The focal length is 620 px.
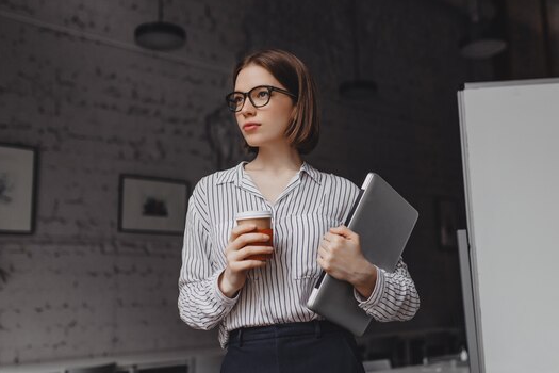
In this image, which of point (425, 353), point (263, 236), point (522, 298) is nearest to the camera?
point (263, 236)

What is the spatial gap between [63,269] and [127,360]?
102cm

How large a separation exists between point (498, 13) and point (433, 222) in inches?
191

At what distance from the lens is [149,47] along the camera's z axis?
16.0 ft

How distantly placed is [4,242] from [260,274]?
4333 millimetres

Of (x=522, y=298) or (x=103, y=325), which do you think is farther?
(x=103, y=325)

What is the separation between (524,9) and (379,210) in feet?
10.6

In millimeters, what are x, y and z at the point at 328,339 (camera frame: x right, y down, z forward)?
(90, 281, 1136)

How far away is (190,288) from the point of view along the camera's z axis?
1.21 metres

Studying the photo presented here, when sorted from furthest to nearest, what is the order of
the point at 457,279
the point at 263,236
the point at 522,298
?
the point at 457,279 > the point at 522,298 > the point at 263,236

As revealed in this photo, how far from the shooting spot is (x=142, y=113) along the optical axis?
588 cm

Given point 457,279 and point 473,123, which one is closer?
point 473,123

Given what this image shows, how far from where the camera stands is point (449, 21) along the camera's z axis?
30.7ft

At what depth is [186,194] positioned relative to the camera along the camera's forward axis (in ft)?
19.9

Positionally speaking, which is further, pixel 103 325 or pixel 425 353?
pixel 425 353

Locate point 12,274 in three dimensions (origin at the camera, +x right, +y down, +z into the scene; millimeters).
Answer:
(-2109, 694, 4925)

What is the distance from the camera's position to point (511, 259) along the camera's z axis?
2.05 m

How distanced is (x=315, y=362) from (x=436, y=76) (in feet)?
27.9

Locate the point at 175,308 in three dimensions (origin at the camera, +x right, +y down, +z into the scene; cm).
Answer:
(-98, 115, 584)

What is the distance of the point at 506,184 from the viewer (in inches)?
82.3

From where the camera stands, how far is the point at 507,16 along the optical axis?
4.18m

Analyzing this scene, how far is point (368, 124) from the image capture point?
802cm

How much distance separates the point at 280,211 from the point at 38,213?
4.39m
